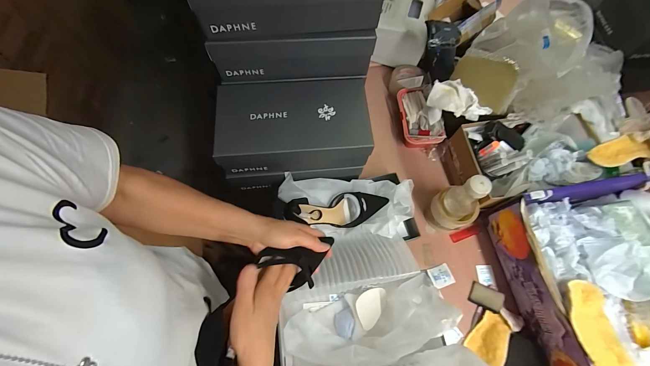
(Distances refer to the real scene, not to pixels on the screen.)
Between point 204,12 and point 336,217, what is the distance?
45.2 centimetres

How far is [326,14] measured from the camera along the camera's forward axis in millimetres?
452

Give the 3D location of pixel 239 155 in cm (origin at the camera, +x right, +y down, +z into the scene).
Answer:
(-15.9, -5.1, 51.3)

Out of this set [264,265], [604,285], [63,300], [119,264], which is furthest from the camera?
[604,285]

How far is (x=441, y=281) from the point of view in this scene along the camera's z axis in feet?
2.016

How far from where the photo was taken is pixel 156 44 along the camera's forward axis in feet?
5.071

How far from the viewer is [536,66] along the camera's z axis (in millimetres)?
592

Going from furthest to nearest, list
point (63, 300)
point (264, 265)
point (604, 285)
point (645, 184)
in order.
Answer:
point (645, 184) > point (604, 285) > point (264, 265) > point (63, 300)

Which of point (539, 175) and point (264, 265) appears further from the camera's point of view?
point (539, 175)

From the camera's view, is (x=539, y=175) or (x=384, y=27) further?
(x=384, y=27)

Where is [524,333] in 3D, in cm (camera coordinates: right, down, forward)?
(40.0, 30.2, 55.6)

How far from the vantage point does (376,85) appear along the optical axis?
0.811 meters

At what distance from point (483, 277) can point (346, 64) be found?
1.788 feet

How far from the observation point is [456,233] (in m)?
0.651

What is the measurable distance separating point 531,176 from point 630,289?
0.839ft

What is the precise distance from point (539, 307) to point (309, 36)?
2.154 feet

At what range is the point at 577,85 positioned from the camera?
19.89 inches

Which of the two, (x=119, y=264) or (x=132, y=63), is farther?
(x=132, y=63)

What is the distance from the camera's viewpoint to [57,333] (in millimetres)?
188

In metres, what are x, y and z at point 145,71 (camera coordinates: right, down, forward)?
(-0.996, -0.617, 1.541)

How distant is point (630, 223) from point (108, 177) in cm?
85.0

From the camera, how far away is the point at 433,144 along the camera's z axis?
2.349 feet

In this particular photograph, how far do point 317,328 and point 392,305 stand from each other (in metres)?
0.158
